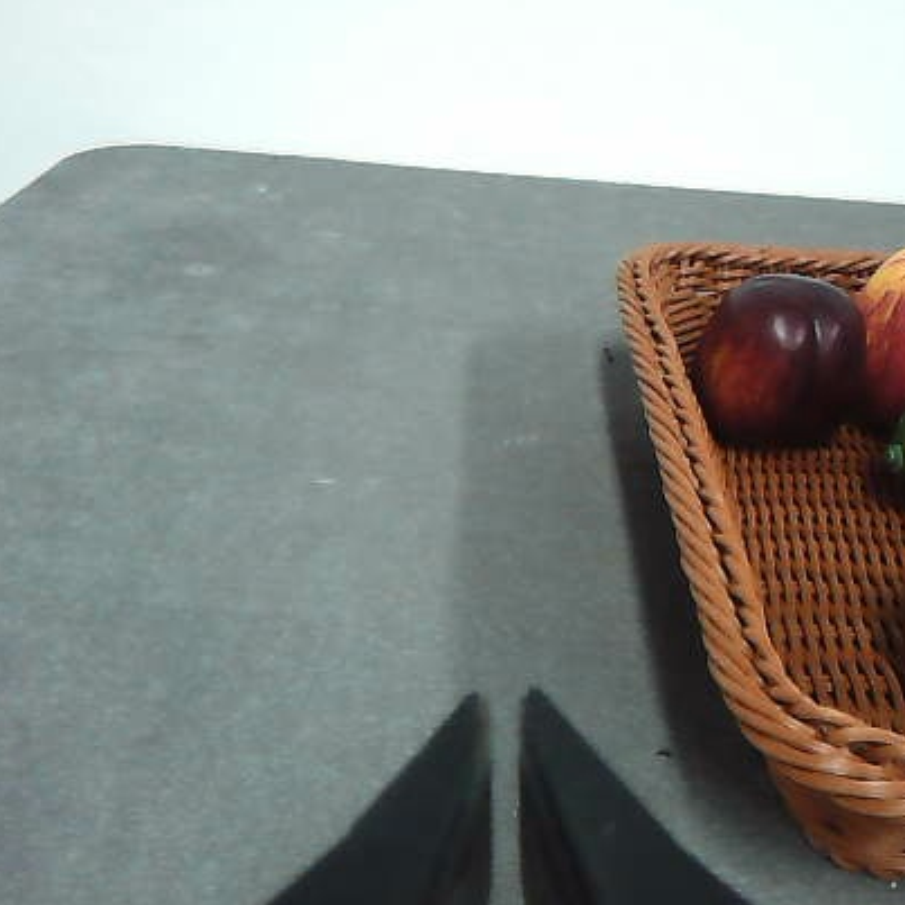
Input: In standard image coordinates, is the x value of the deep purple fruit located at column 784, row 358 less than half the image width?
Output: no
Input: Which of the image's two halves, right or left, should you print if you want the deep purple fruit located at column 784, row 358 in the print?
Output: right
